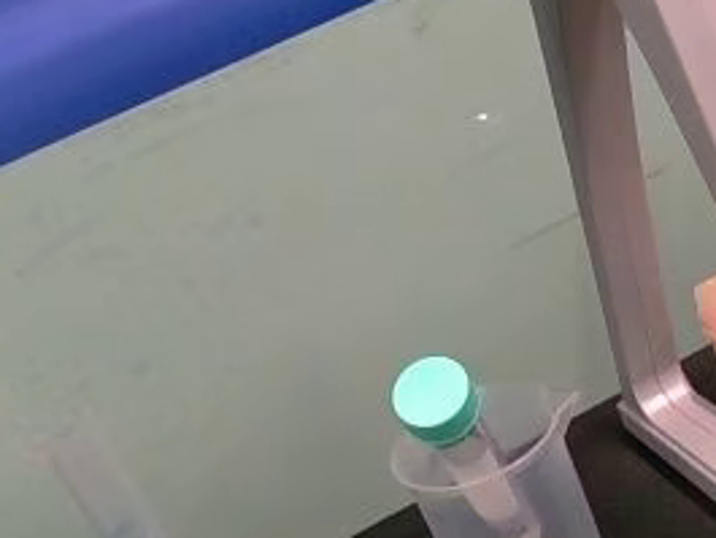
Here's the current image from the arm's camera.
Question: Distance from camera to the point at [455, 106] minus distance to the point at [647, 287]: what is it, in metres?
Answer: 0.310 metres.

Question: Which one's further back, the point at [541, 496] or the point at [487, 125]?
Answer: The point at [487, 125].

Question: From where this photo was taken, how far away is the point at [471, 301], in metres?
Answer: 0.714 metres.

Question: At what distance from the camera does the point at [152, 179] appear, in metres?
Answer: 0.656 metres.

